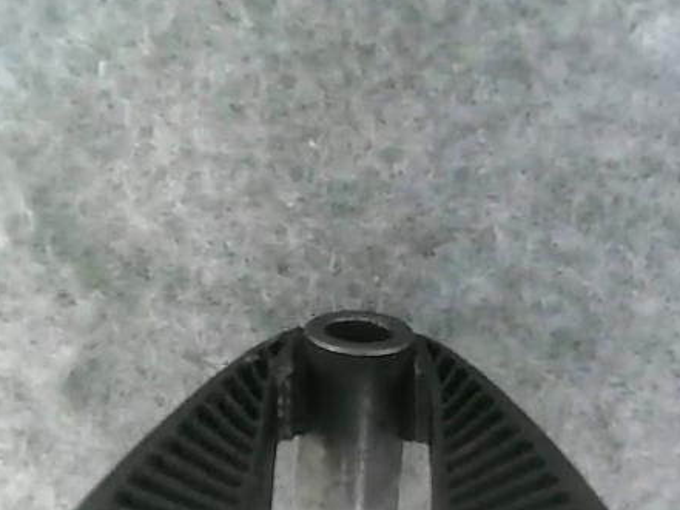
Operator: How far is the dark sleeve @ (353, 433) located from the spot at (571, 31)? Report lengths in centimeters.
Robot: 7.6 centimeters
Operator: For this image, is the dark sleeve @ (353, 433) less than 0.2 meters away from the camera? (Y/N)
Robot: Y
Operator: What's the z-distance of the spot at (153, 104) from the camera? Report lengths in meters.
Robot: 0.127 meters
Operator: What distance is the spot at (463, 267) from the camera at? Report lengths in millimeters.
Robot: 125 millimeters
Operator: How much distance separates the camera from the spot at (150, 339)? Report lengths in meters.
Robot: 0.135 meters
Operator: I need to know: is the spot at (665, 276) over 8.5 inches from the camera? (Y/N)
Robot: N
